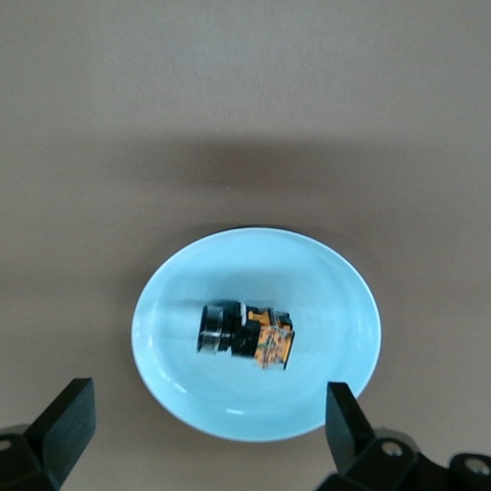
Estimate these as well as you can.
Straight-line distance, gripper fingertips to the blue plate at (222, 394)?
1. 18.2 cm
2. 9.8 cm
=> 1. 18.2 cm
